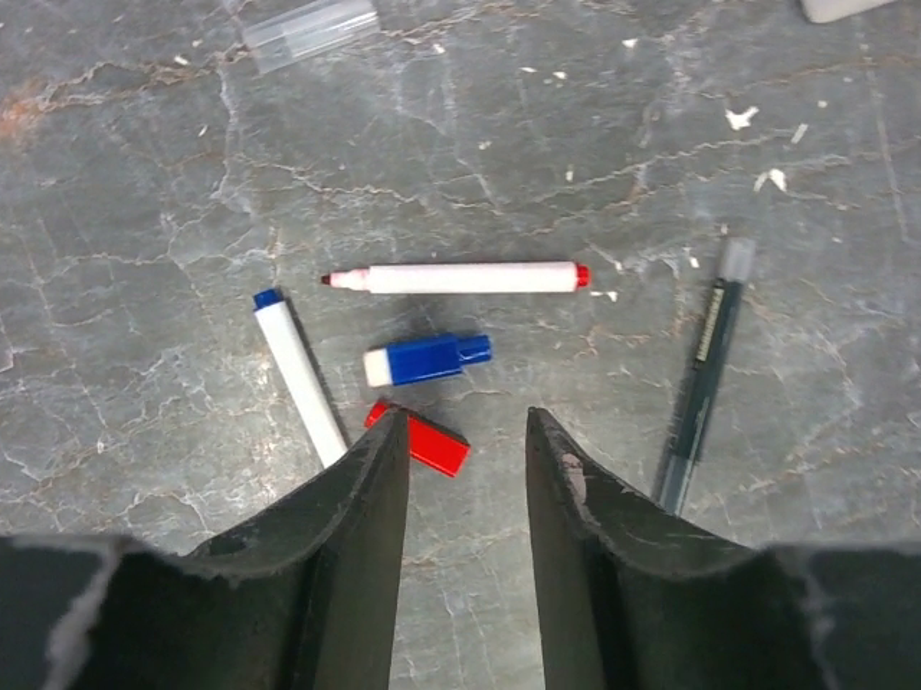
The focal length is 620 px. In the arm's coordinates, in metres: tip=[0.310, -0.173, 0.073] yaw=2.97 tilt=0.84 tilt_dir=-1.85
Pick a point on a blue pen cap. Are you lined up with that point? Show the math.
Blue pen cap: pixel (432, 358)
Where the gripper would land if it went straight down: (446, 393)
Gap right in the picture ~ -0.005 m
Gap up in the picture ~ 0.012 m
Picture right, in the arm's axes = (cos(yaw), sin(yaw)) = (cos(2.97), sin(2.97)) = (-0.985, 0.171)
Picture up, in the arm's axes = (-sin(yaw), cos(yaw)) = (-0.171, -0.985)
Move = gap right * picture right + gap up * picture up = -0.005 * (-0.985, 0.171) + 0.012 * (-0.171, -0.985) = (0.003, -0.013) m
Goal = tip + move = (0.310, -0.173) + (0.003, -0.013) = (0.313, -0.186) m
Distance to move = sqrt(0.003**2 + (-0.013)**2) = 0.013 m
Lined up (within 0.02 m)? 0.013 < 0.02, so yes
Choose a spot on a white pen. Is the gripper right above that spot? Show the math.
White pen: pixel (272, 312)
Where the gripper would land if it went straight down: (446, 393)
Gap right in the picture ~ -0.054 m
Gap up in the picture ~ 0.027 m
Picture right, in the arm's axes = (cos(yaw), sin(yaw)) = (cos(2.97), sin(2.97)) = (-0.985, 0.171)
Picture up, in the arm's axes = (-sin(yaw), cos(yaw)) = (-0.171, -0.985)
Move = gap right * picture right + gap up * picture up = -0.054 * (-0.985, 0.171) + 0.027 * (-0.171, -0.985) = (0.049, -0.036) m
Goal = tip + move = (0.310, -0.173) + (0.049, -0.036) = (0.359, -0.209) m
Distance to move = sqrt(0.049**2 + (-0.036)**2) = 0.061 m
Lined up (within 0.02 m)? 0.061 >= 0.02, so no
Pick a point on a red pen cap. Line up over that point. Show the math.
Red pen cap: pixel (436, 446)
Where the gripper would land if it went straight down: (446, 393)
Gap right in the picture ~ -0.003 m
Gap up in the picture ~ -0.016 m
Picture right, in the arm's axes = (cos(yaw), sin(yaw)) = (cos(2.97), sin(2.97)) = (-0.985, 0.171)
Picture up, in the arm's axes = (-sin(yaw), cos(yaw)) = (-0.171, -0.985)
Move = gap right * picture right + gap up * picture up = -0.003 * (-0.985, 0.171) + (-0.016) * (-0.171, -0.985) = (0.006, 0.015) m
Goal = tip + move = (0.310, -0.173) + (0.006, 0.015) = (0.316, -0.158) m
Distance to move = sqrt(0.006**2 + 0.015**2) = 0.016 m
Already lined up (within 0.02 m)? 0.016 < 0.02, so yes
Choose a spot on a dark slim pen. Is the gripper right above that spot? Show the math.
Dark slim pen: pixel (682, 453)
Where the gripper would land if it went straight down: (446, 393)
Gap right in the picture ~ 0.083 m
Gap up in the picture ~ -0.023 m
Picture right, in the arm's axes = (cos(yaw), sin(yaw)) = (cos(2.97), sin(2.97)) = (-0.985, 0.171)
Picture up, in the arm's axes = (-sin(yaw), cos(yaw)) = (-0.171, -0.985)
Move = gap right * picture right + gap up * picture up = 0.083 * (-0.985, 0.171) + (-0.023) * (-0.171, -0.985) = (-0.078, 0.037) m
Goal = tip + move = (0.310, -0.173) + (-0.078, 0.037) = (0.232, -0.136) m
Distance to move = sqrt((-0.078)**2 + 0.037**2) = 0.086 m
Lined up (within 0.02 m)? 0.086 >= 0.02, so no
